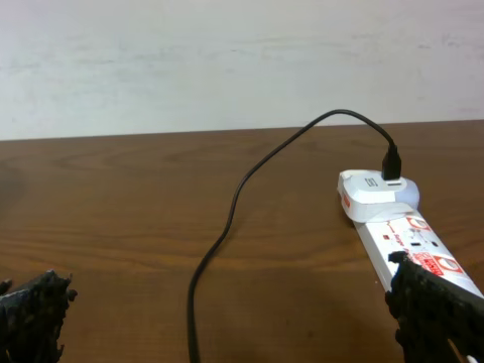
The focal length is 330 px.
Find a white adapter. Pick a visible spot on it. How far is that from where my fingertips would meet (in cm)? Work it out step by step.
Where the fingertips would meet: pixel (218, 300), depth ≈ 9.5 cm
White adapter: pixel (379, 201), depth ≈ 32.0 cm
Ahead = object depth - fingertip depth = 32.0 - 9.5 = 22.5 cm
Right of the fingertips ≈ 15.8 cm
Down from the fingertips ≈ -1.4 cm
Straight-line distance = √(ahead² + right² + down²) = √(22.5² + 15.8² + (-1.4)²) = 27.5 cm
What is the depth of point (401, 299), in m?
0.09
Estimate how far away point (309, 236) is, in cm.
35.1
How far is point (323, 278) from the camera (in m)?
0.30
